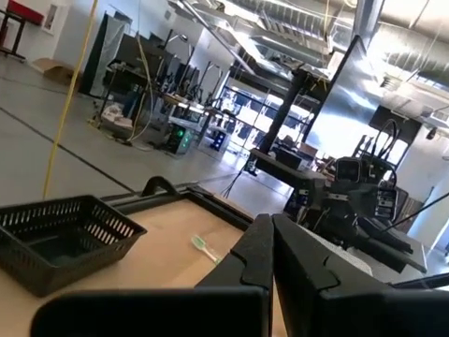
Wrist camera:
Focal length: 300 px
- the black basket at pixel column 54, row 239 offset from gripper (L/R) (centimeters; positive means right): -25.7
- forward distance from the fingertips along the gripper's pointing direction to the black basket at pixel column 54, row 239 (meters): 0.246
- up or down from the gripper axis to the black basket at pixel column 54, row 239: down
